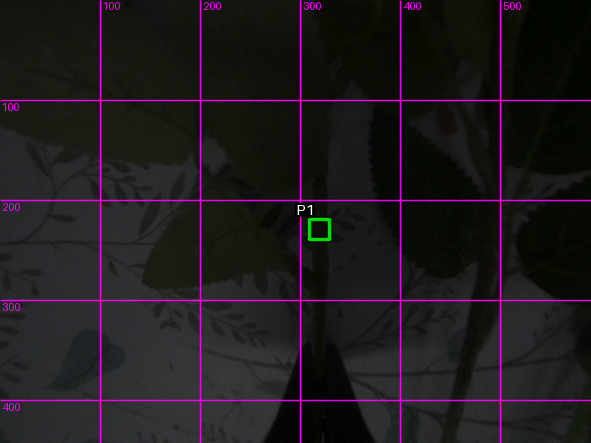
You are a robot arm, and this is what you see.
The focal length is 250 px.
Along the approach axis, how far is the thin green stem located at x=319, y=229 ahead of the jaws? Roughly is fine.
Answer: about 1 centimetre
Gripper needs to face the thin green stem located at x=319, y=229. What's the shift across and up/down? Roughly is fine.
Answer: left: 0 centimetres / up: 5 centimetres
